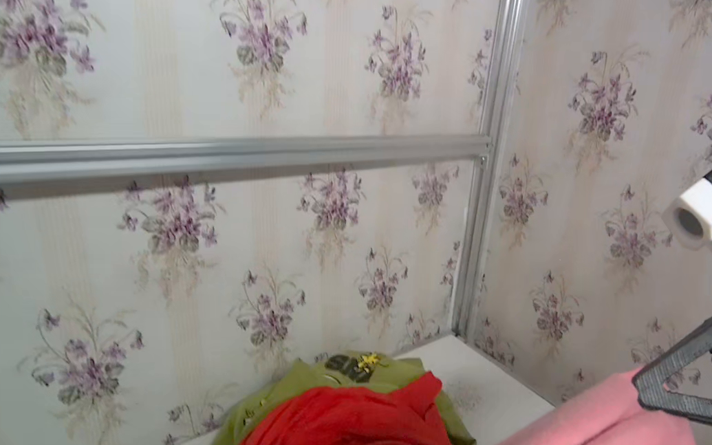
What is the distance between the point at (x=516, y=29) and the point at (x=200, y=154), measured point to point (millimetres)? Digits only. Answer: 584
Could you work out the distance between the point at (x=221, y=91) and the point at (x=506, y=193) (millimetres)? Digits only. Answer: 539
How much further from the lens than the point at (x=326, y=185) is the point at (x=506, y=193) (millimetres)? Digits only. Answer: 130
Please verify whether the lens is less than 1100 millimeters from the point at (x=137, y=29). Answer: yes
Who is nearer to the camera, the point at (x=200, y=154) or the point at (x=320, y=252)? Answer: point at (x=200, y=154)
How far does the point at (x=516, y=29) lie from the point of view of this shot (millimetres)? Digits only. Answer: 834
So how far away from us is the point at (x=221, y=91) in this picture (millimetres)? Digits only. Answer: 663
